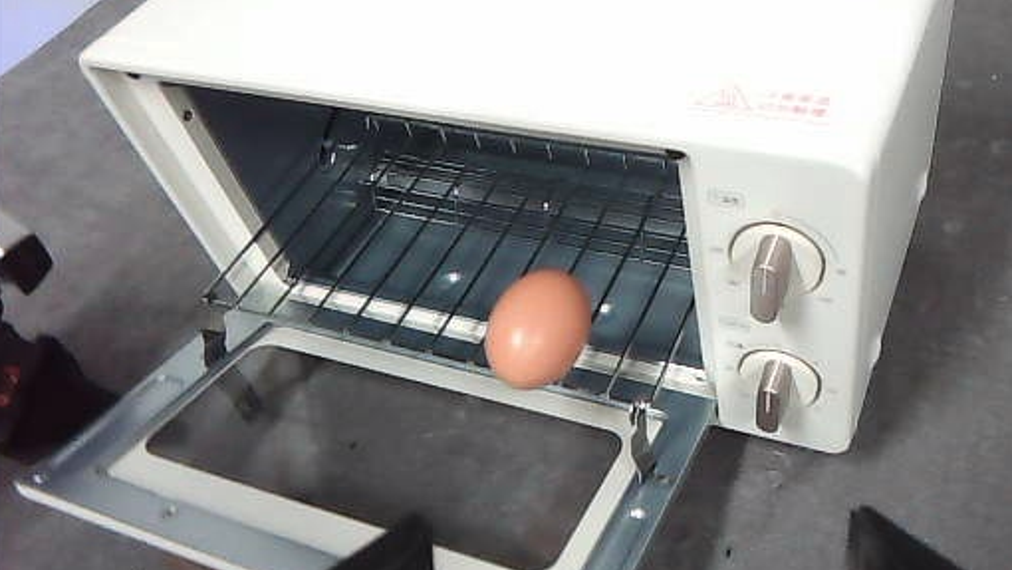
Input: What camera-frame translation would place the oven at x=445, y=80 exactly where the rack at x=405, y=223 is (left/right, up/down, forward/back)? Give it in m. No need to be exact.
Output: 0.08 meters to the left, 0.03 meters down and 0.23 meters forward
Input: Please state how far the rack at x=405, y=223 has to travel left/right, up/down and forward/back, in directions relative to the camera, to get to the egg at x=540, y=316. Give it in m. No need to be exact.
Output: 0.11 meters to the right, 0.06 meters down and 0.19 meters back
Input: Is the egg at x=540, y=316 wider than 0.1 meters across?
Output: no
